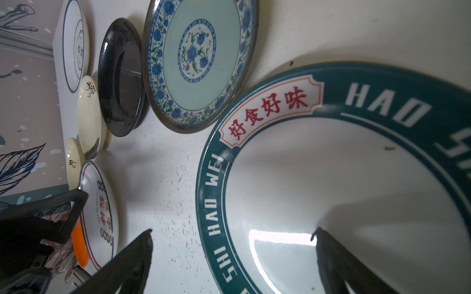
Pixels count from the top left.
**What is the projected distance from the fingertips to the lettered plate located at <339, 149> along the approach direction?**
2.2 cm

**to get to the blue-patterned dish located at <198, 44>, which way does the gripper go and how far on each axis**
Left: 3.2 cm, up: 9.6 cm, forward: 12.0 cm

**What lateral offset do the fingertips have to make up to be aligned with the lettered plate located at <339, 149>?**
Right: 6.1 cm

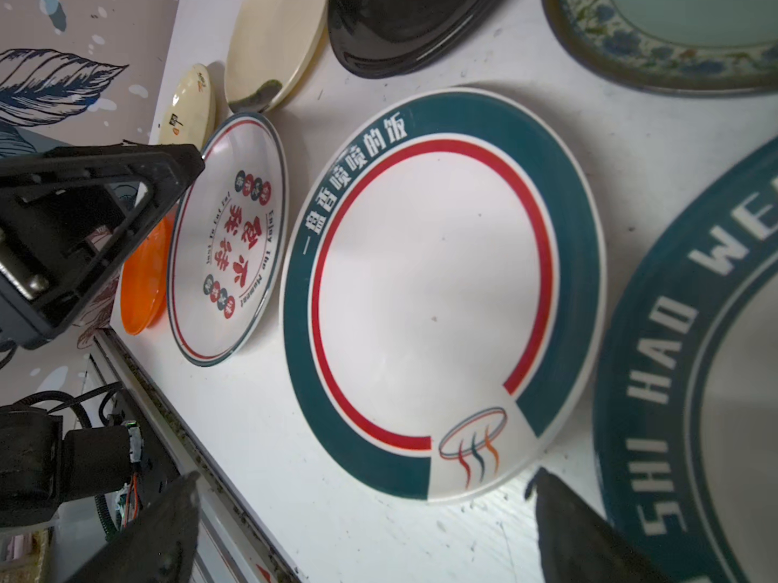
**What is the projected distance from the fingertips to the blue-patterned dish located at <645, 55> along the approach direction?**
8.6 cm

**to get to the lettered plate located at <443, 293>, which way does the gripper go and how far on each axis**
Right: 3.9 cm, up: 0.3 cm, forward: 9.6 cm

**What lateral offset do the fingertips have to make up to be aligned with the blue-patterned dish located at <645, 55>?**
Right: 9.9 cm

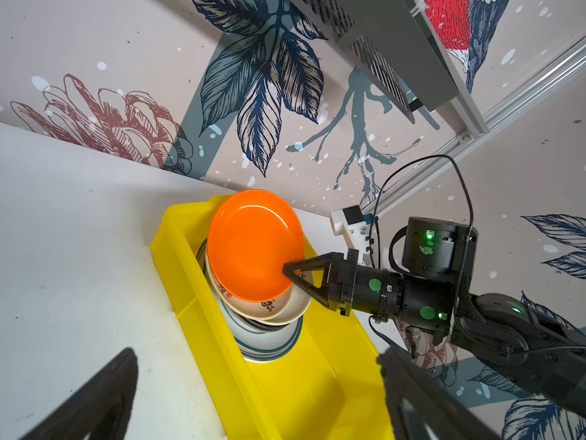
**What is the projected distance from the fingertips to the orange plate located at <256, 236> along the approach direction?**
27.9 cm

